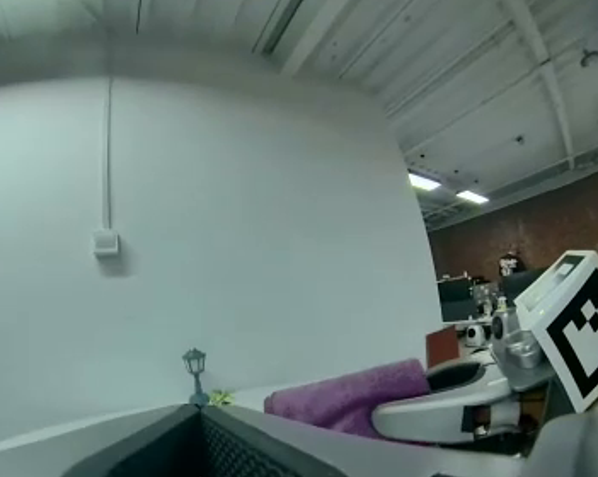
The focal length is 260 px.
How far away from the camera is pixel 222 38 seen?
1334 mm

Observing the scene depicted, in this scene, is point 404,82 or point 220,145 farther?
point 404,82

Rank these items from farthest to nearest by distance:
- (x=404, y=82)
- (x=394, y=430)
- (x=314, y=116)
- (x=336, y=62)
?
(x=404, y=82) > (x=336, y=62) > (x=314, y=116) > (x=394, y=430)

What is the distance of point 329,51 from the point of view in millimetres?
1662

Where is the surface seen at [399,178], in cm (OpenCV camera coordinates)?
(69.1, -41.1, 184.1)

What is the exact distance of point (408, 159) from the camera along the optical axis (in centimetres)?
338.3

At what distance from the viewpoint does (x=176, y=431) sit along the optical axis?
0.070m

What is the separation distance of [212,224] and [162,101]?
2.078 ft

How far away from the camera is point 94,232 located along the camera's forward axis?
66.2cm

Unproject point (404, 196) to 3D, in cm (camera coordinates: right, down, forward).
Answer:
(70.6, -28.0, 180.1)

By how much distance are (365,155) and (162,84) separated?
122.1 centimetres

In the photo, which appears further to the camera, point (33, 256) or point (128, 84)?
point (128, 84)

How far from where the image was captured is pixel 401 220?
1690mm

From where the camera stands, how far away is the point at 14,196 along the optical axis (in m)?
0.540

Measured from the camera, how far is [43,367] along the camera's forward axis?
0.463 m

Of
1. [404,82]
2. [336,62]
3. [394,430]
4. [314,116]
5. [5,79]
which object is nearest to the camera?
[394,430]

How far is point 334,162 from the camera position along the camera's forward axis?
1.474 m

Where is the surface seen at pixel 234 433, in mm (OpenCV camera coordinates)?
(-18, 67, 72)

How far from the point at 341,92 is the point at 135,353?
6.571ft

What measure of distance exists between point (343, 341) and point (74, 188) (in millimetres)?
1276

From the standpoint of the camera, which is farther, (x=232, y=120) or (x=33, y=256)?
(x=232, y=120)

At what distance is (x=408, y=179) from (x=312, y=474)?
2061 millimetres

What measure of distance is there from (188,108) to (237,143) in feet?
0.929
